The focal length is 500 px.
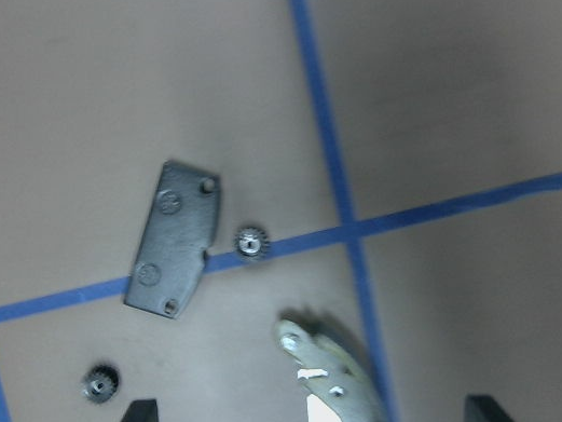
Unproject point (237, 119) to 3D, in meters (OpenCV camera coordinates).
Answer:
(-0.029, -0.060, 0.332)

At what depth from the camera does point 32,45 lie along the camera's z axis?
0.335 m

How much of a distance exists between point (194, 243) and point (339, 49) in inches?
6.20

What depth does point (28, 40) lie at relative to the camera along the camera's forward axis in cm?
33.5

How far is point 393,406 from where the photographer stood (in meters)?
0.330

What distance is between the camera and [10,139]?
1.106ft

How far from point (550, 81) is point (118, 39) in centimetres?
28.1

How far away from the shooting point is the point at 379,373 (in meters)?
0.330

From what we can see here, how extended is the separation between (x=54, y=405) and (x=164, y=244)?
0.455 feet

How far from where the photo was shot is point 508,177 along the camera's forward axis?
324 mm

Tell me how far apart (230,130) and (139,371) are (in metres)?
0.176

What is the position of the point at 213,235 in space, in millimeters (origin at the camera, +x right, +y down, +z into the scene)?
(-45, 16, 330)

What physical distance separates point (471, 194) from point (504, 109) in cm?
5.7

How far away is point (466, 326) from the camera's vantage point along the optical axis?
0.328 m

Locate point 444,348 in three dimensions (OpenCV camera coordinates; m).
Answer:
(0.108, 0.090, 0.329)

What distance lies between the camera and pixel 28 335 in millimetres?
339

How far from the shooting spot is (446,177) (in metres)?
0.326

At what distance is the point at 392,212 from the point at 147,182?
163 millimetres
